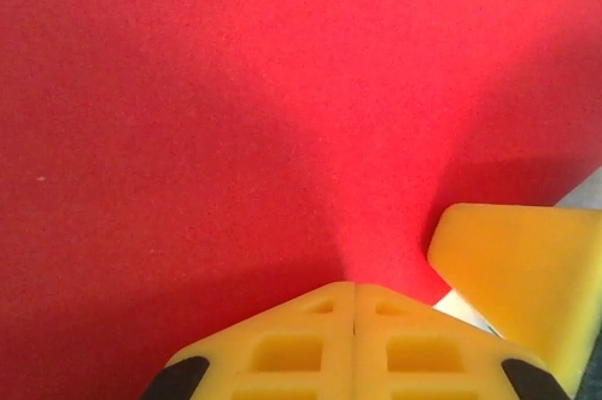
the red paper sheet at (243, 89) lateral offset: Left: 18 millimeters.
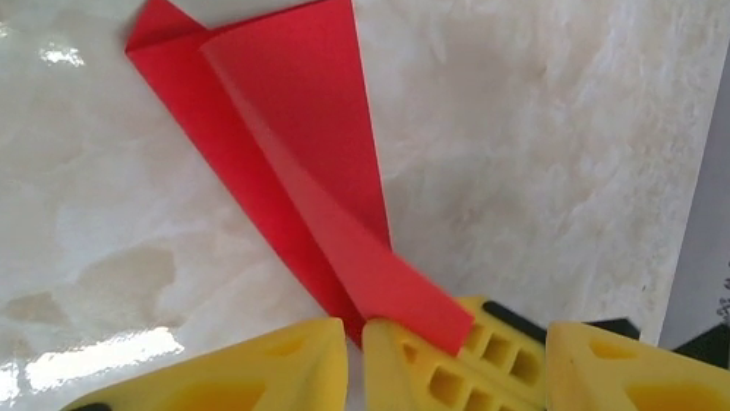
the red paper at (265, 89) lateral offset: Left: 55 millimeters.
